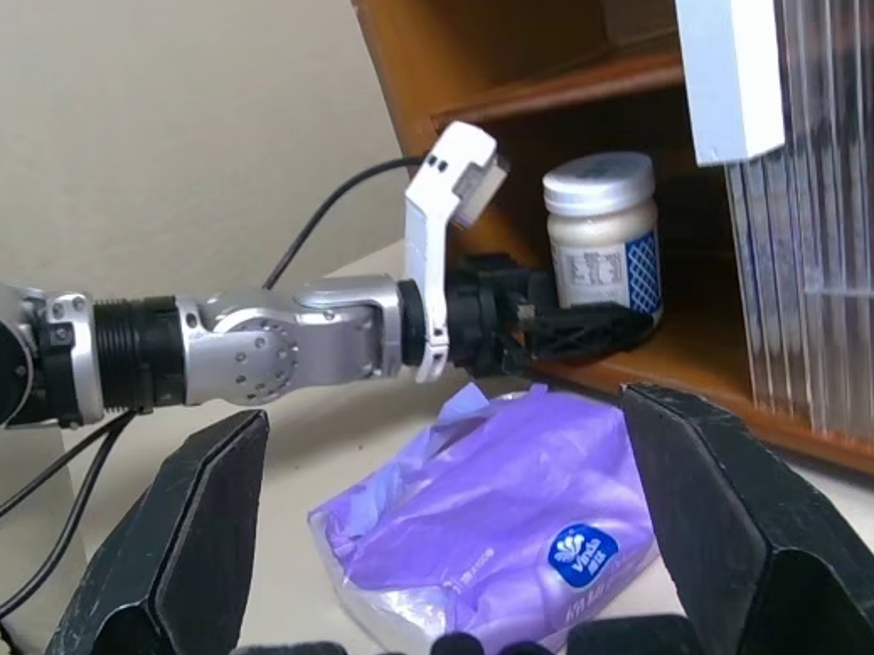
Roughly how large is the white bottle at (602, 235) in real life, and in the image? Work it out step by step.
Actual size ≈ 7.9 cm
Edge pixels: (597, 155), (607, 299)
Size in pixels = √((607 - 597)² + (299 - 155)²) = 144 px
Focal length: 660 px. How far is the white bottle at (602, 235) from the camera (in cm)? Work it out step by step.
Distance = focal length × actual size / size in pixels = 660 × 7.9 / 144 = 36.2 cm
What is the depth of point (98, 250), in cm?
95.6
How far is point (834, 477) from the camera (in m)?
0.26
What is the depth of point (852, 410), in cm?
25.2
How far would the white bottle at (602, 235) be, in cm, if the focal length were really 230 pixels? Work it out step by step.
Distance = focal length × actual size / size in pixels = 230 × 7.9 / 144 = 12.6 cm
